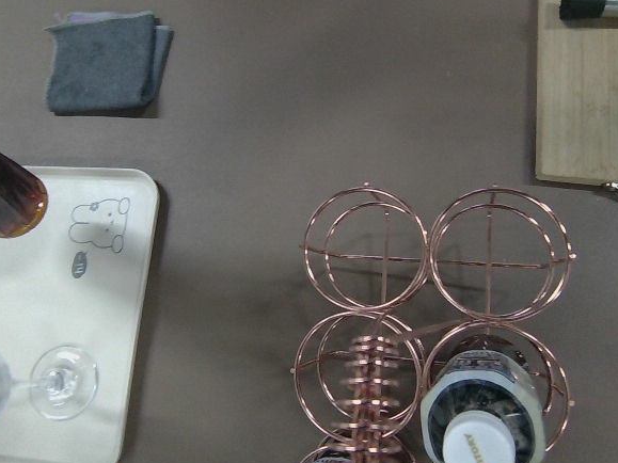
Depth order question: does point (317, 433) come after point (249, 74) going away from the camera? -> no
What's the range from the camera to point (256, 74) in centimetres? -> 51.6 cm
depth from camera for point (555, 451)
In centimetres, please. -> 40.3 cm
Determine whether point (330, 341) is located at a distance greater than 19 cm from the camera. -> yes
